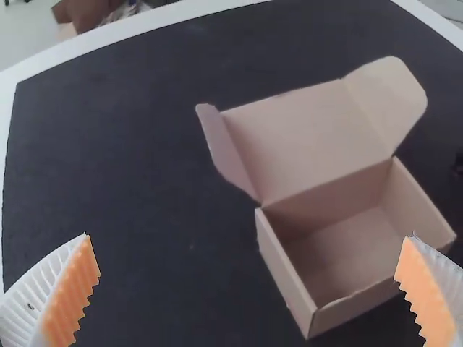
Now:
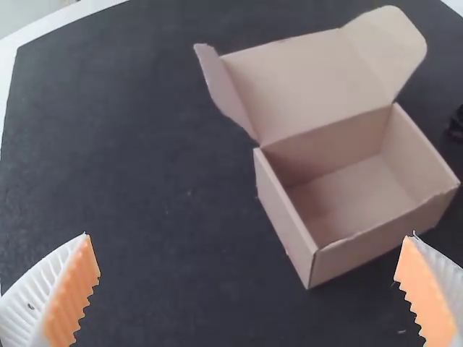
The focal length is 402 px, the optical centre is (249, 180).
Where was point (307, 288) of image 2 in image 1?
[306, 338]
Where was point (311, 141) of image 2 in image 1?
[311, 198]
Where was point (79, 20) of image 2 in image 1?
[77, 58]
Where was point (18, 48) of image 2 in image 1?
[17, 84]
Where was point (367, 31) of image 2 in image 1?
[368, 83]
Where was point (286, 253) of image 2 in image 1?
[287, 306]
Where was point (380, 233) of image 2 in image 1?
[378, 288]
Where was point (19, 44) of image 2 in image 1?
[19, 79]
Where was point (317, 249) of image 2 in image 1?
[316, 308]
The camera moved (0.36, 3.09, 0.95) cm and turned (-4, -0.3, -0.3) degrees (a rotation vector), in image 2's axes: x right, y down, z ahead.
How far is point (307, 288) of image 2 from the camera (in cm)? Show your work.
Match in image 1: (306, 338)
Lens distortion: too large to triangulate
Depth by eye ≈ 38.4 cm
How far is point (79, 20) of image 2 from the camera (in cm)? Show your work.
Match in image 1: (77, 58)
Lens distortion: too large to triangulate
Depth by eye ≈ 78.4 cm
